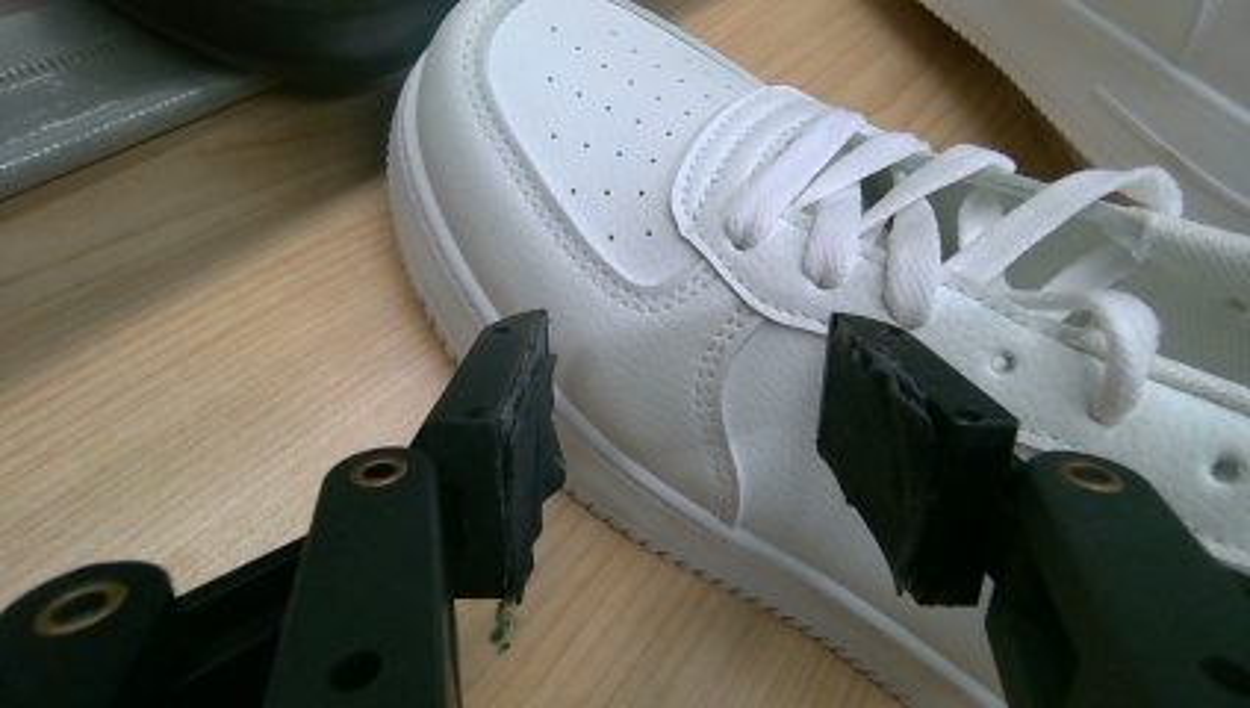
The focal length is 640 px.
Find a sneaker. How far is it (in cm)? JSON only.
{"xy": [635, 193], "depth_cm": 12.7}
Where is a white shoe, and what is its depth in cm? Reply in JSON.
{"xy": [1130, 66], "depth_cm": 23.5}
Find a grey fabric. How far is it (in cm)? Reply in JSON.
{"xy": [101, 84], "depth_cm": 15.6}
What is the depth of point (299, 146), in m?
0.174
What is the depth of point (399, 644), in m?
0.049
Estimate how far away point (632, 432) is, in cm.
13.1
